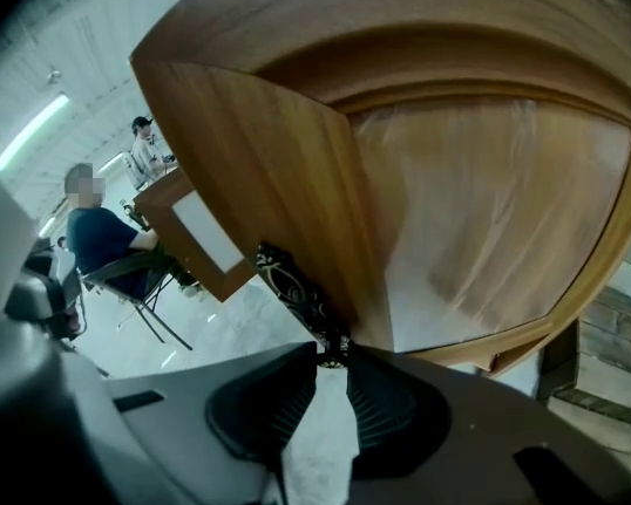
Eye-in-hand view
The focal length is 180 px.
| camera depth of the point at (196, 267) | 34 cm |
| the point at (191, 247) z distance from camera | 33 cm |
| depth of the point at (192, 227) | 32 cm |
